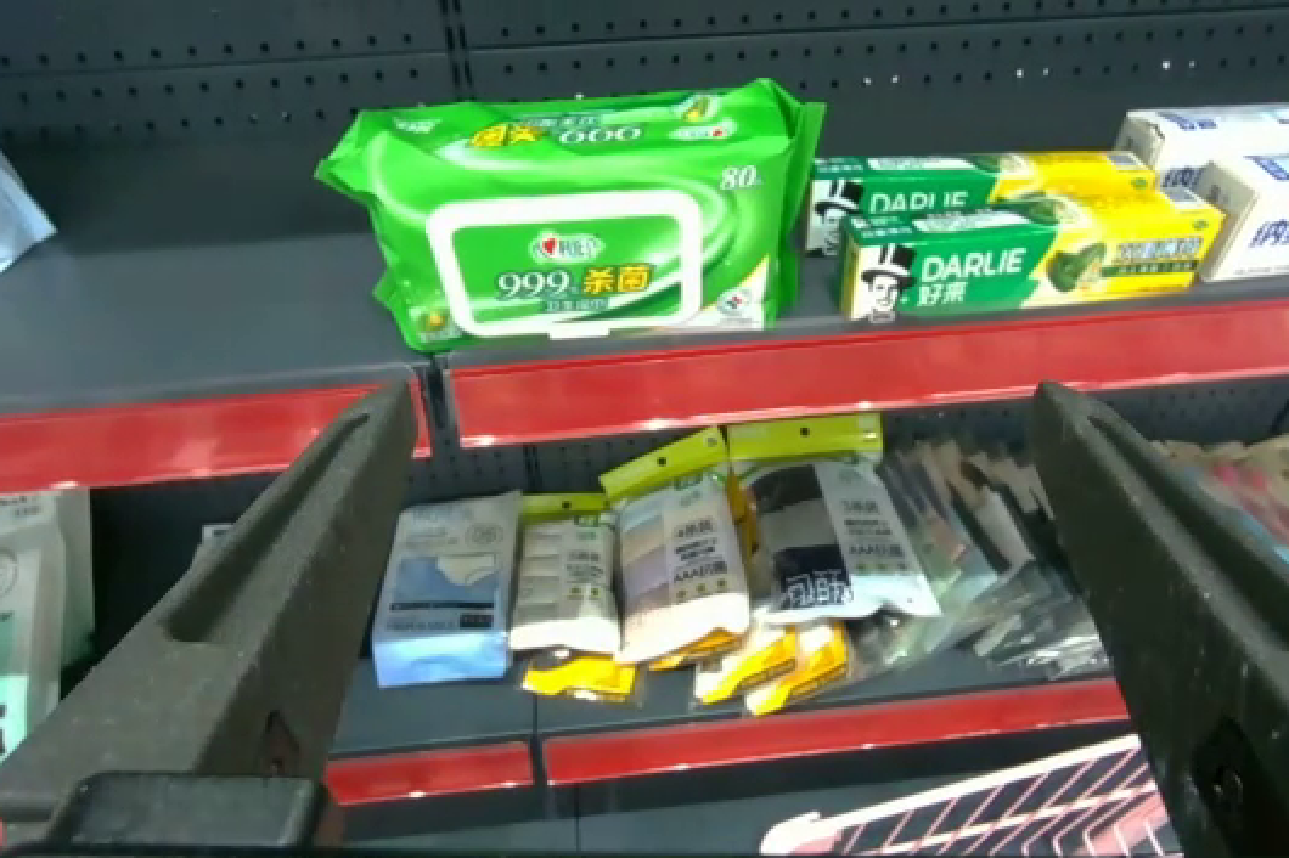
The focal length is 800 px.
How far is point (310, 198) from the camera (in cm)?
52.7
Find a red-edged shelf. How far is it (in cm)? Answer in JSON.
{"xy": [173, 438], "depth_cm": 40.5}
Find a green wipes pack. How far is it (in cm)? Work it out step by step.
Pixel: (575, 219)
Opposite edges: (375, 232), (804, 200)
Size in pixels = √((804 − 375)² + (232 − 200)²) = 430 px
Actual size ≈ 19.9 cm
Distance = focal length × actual size / size in pixels = 800 × 19.9 / 430 = 37.0 cm
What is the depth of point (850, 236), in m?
0.414
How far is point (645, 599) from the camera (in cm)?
78.9
